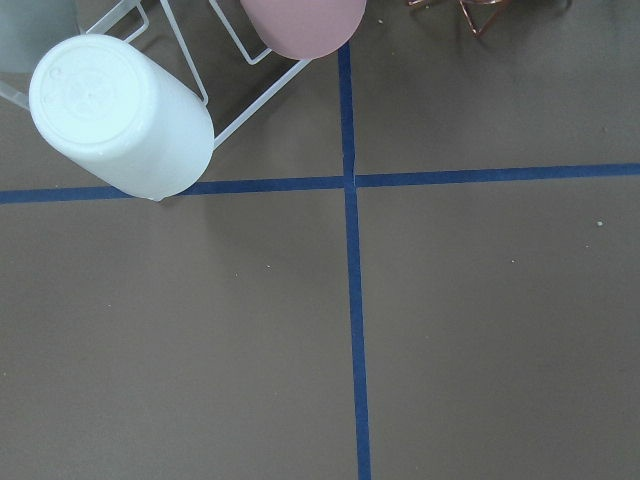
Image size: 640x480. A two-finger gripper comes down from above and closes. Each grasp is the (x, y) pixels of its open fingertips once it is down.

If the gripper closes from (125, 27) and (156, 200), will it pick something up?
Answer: Yes

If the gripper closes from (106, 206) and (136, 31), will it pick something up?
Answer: Yes

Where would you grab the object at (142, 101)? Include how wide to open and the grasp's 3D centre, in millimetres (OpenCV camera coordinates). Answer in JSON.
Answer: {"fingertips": [[80, 186], [175, 56]], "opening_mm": 81, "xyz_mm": [-96, -61, 233]}

